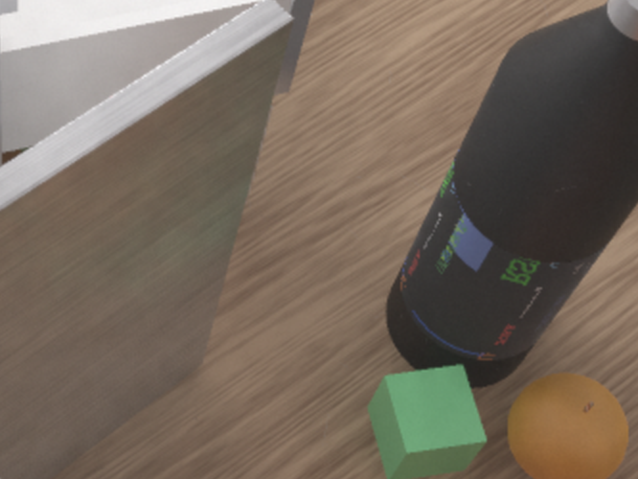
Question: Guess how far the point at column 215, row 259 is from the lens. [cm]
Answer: ~69.3 centimetres.

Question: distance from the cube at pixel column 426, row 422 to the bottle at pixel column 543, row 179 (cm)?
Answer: ~18.2 centimetres.

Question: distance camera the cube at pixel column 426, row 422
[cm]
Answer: ~78.0 centimetres.

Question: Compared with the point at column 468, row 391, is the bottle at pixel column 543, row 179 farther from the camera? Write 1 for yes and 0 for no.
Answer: 0

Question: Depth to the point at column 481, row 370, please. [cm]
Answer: ~82.5 centimetres.

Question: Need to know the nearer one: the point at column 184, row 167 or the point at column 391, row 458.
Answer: The point at column 184, row 167.

